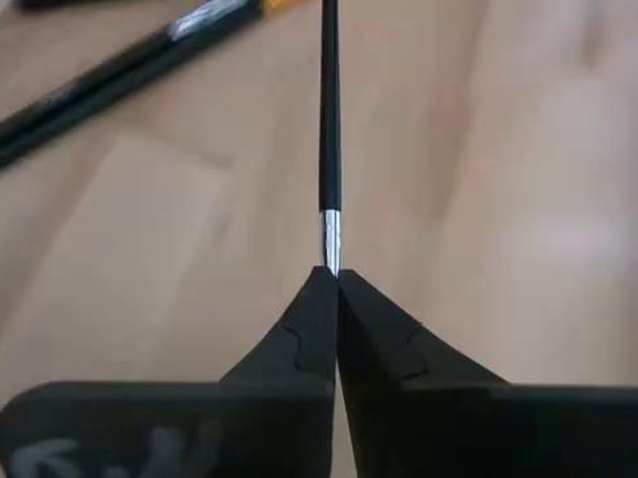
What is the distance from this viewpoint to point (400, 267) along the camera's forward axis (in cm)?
17.6

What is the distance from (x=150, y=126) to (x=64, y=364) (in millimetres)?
85

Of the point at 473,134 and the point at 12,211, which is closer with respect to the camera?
the point at 12,211

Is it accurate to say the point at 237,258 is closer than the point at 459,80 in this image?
Yes

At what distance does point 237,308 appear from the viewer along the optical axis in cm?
14.7

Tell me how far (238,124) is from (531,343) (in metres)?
0.154

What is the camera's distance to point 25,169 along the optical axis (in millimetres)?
134

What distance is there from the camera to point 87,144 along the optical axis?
0.471 ft

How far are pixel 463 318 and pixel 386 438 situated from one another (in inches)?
4.87

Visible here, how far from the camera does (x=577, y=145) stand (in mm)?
239

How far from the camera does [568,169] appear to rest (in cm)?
23.1

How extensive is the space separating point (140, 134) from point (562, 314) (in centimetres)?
19.6

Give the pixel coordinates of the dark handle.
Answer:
(328,92)

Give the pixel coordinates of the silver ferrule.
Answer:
(331,244)

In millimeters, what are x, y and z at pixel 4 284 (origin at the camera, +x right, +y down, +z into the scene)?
(-94, 14, 123)

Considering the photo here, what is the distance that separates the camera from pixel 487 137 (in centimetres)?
21.6

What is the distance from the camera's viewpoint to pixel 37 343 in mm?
123

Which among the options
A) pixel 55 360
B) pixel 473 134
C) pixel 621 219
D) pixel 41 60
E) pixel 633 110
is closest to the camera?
pixel 55 360

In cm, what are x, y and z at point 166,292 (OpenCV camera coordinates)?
(-5.0, 1.8, 14.0)
